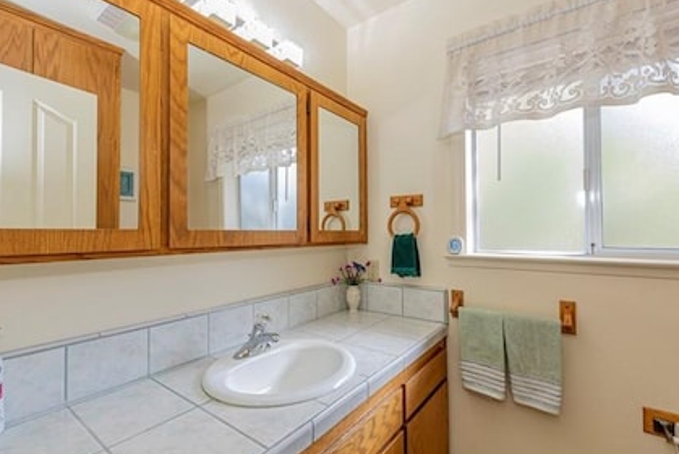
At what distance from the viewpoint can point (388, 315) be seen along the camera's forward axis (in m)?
1.79

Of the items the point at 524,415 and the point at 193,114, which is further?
the point at 524,415

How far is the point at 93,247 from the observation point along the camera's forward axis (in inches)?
29.6

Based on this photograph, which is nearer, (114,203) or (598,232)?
(114,203)

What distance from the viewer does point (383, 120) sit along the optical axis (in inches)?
72.8

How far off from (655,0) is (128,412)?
2010 millimetres

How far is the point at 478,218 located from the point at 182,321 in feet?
4.42

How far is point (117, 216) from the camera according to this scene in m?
0.82

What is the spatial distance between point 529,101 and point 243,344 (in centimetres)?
145

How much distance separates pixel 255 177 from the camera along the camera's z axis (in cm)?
124

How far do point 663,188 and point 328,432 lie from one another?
1.45 m

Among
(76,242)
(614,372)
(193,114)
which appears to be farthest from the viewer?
(614,372)

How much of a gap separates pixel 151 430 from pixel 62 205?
1.80 ft

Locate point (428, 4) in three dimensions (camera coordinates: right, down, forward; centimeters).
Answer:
(42, -111, 176)

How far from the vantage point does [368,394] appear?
1017 millimetres

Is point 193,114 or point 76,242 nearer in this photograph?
point 76,242

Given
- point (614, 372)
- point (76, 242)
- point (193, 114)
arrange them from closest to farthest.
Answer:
point (76, 242)
point (193, 114)
point (614, 372)

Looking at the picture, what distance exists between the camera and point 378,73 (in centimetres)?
188

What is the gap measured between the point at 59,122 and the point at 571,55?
1.67m

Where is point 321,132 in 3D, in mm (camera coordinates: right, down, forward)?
(-101, -434, 1560)

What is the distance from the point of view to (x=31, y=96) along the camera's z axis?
0.70 meters

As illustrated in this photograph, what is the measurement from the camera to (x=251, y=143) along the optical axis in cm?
124

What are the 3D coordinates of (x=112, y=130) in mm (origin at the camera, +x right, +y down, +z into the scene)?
(-585, -246, 815)
